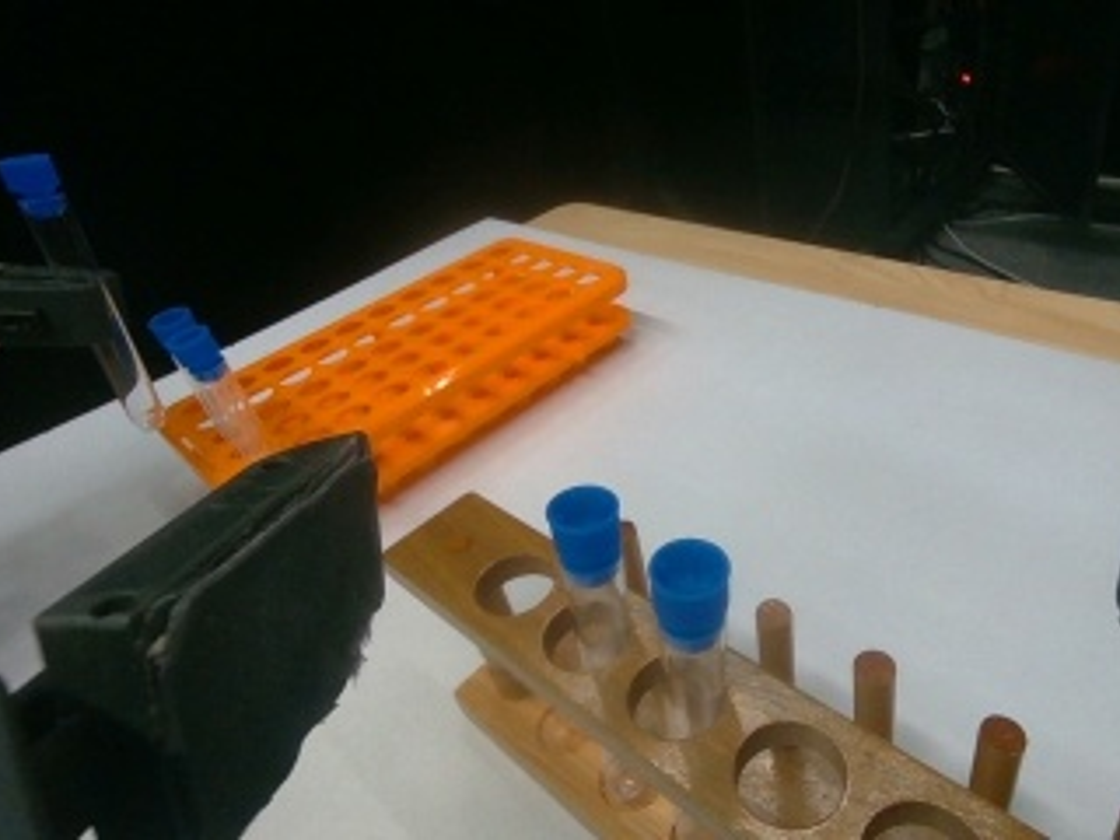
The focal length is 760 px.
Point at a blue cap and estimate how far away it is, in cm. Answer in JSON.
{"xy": [691, 561], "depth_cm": 15.3}
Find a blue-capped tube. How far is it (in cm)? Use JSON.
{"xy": [29, 176], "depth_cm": 27.0}
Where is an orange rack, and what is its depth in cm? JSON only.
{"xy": [442, 358], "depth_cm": 40.0}
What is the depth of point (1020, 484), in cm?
32.7
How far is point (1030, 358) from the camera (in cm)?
39.8
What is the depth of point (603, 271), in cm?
45.7
